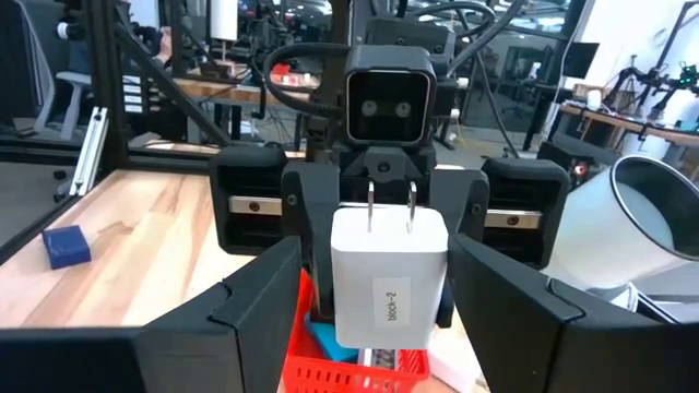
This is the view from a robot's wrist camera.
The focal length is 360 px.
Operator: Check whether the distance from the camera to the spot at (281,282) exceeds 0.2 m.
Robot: No
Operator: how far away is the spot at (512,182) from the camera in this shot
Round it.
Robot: I'd say 0.2 m.
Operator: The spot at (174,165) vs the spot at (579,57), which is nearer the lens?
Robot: It looks like the spot at (174,165) is nearer.
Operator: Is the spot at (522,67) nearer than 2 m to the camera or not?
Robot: No
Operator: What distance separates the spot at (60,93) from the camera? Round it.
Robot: Maybe 2.0 m.
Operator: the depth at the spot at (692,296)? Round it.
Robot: Looks like 2.2 m.
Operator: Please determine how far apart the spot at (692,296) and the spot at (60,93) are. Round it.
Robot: approx 3.9 m
